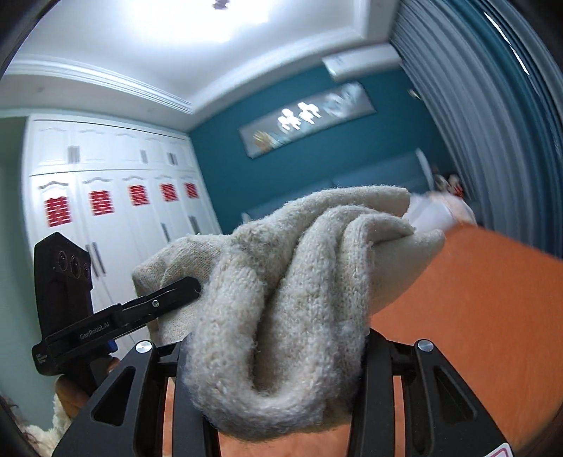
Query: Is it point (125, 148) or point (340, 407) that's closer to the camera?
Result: Point (340, 407)
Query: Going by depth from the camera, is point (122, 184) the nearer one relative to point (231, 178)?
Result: Yes
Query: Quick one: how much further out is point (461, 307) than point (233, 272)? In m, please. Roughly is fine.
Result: 0.48 m
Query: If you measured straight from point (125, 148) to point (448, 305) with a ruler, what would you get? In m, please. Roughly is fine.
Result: 2.49 m
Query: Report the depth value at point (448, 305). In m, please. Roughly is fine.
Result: 0.60 m
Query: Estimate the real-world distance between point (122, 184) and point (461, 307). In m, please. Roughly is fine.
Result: 2.26 m
